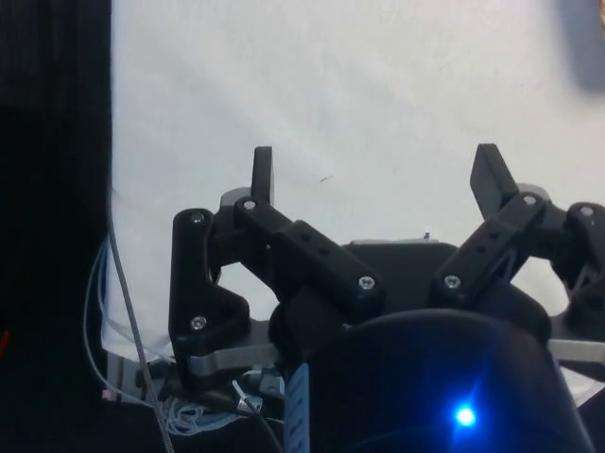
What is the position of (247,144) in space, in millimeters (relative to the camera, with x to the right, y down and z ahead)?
(-61, -99, 614)

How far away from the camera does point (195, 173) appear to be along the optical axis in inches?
25.21

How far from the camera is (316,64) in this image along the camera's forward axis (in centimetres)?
54.9

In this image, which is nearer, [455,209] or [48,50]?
[455,209]

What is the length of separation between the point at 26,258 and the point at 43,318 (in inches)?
6.32

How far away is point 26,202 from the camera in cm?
124.8

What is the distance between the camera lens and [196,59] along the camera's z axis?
544mm

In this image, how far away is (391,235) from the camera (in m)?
0.713

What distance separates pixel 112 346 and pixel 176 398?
0.154 metres

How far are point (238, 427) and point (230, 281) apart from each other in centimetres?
36.9

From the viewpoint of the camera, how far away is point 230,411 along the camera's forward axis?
3.051ft

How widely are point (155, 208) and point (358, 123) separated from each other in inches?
10.19

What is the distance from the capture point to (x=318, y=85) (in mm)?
566

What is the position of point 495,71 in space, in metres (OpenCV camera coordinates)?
(0.184, -0.160, 0.558)

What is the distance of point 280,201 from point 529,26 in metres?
0.312

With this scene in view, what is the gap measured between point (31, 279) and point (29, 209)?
183 millimetres

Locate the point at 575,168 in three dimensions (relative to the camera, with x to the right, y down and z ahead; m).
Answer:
(0.301, -0.076, 0.645)

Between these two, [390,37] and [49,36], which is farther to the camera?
[49,36]

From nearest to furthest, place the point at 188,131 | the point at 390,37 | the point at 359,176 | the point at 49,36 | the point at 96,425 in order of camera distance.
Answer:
1. the point at 390,37
2. the point at 188,131
3. the point at 359,176
4. the point at 96,425
5. the point at 49,36

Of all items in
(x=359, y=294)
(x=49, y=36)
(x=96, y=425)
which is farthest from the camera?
(x=49, y=36)

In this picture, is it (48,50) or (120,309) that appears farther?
(48,50)

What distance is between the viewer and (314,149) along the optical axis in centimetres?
62.0

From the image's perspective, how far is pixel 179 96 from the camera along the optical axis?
1.876 ft
